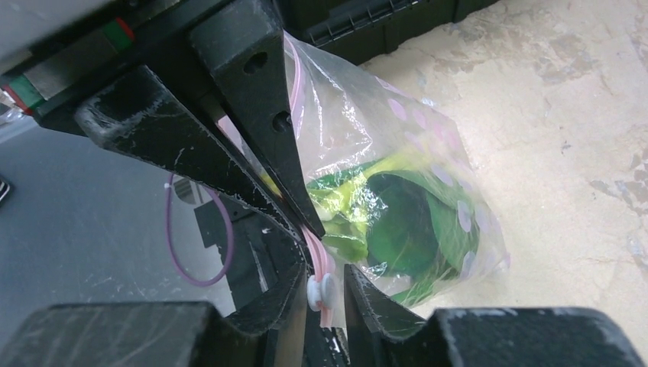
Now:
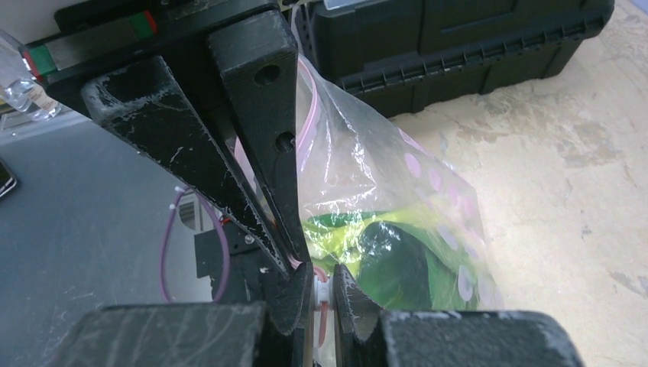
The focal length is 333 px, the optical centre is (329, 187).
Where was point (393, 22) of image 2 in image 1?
out of view
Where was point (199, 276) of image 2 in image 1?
[206, 246]
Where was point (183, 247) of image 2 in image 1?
[186, 221]
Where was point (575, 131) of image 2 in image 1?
[551, 47]
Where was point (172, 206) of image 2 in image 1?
[166, 184]
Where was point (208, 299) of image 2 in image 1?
[219, 265]
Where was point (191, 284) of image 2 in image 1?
[201, 255]
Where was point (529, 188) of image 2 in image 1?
[509, 112]
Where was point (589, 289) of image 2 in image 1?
[570, 200]
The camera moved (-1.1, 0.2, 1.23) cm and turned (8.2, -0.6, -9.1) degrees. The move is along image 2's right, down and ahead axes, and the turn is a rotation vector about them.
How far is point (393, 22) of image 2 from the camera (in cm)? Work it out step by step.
Match in image 1: out of view, so can't triangulate
Depth by eye ≈ 39.0 cm
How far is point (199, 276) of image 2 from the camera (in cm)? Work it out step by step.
Match in image 1: (206, 246)
Lens distortion: small
Corrected for the turn = (206, 246) rotated by (-8.2, 0.6, 9.1) degrees = (194, 275)
Shift in x = 194 - 199 = -5 px, too small to triangulate
Depth by eye ≈ 45.5 cm
